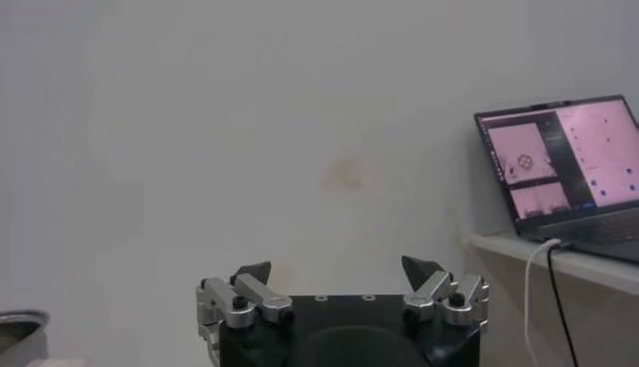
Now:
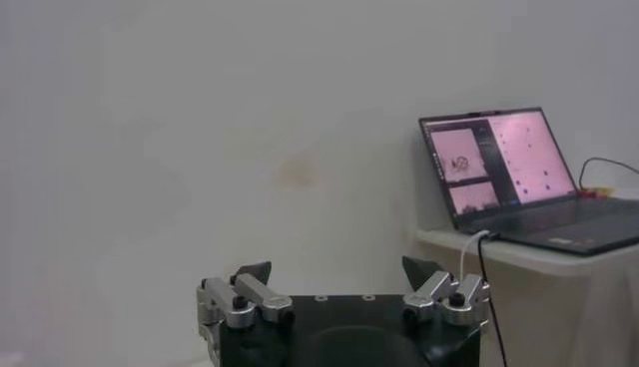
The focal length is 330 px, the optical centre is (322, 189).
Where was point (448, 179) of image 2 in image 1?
[509, 179]
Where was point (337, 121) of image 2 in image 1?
[385, 120]
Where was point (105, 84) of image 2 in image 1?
[156, 93]
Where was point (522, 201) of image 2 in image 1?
[599, 205]
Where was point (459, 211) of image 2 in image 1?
[523, 216]
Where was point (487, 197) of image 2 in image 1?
[556, 200]
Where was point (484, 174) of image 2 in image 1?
[552, 173]
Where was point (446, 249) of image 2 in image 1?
[509, 259]
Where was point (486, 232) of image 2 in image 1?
[557, 242]
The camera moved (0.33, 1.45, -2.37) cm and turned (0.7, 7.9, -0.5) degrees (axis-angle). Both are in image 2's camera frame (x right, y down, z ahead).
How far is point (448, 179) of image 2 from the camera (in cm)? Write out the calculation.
Same point in image 1: (509, 179)
Lens distortion: small
With the camera's turn undone = (509, 179) rotated by (-0.7, -7.9, 0.5) degrees = (453, 185)
Shift in y = 185 − 179 = 6 px, too small to triangulate
Depth ≈ 69.8 cm
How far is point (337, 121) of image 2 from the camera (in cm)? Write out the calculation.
Same point in image 1: (385, 120)
Lens distortion: small
With the camera's turn undone = (385, 120) rotated by (-0.7, -7.9, 0.5) degrees = (339, 126)
Shift in y = 126 − 121 = 5 px, too small to triangulate
Depth ≈ 69.3 cm
